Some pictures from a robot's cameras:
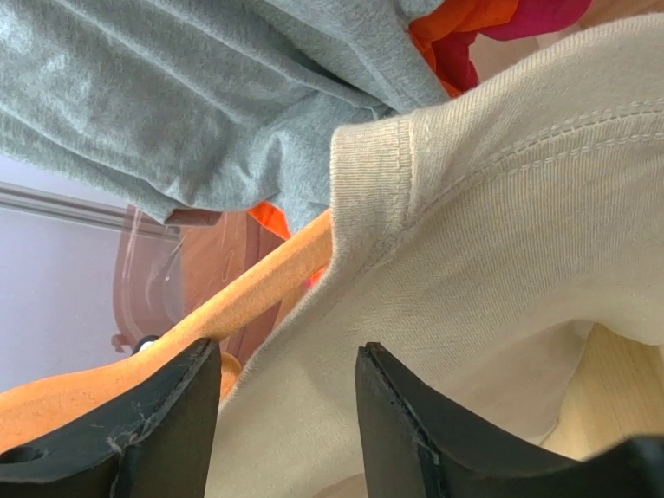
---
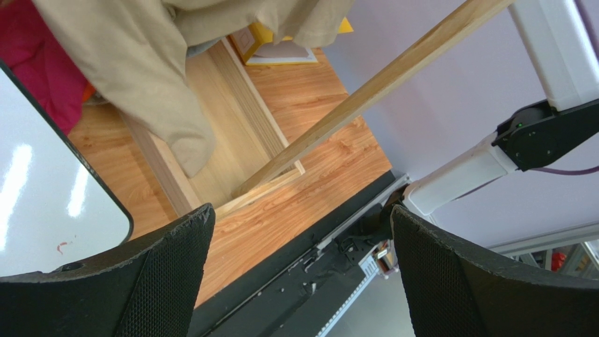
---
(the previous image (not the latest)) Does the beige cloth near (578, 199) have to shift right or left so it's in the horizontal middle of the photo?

left

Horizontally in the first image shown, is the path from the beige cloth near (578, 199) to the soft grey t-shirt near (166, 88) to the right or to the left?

left

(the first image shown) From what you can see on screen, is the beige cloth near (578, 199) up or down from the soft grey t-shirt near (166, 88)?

down

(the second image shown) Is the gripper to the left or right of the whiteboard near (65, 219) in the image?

right

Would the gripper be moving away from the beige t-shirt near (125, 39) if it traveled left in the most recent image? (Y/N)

N

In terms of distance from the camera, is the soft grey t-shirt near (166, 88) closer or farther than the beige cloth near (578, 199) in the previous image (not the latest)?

farther

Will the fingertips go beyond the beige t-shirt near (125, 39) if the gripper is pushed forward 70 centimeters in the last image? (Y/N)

Y

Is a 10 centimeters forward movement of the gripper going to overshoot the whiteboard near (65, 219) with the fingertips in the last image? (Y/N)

Y

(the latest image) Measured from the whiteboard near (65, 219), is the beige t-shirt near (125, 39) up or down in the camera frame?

up

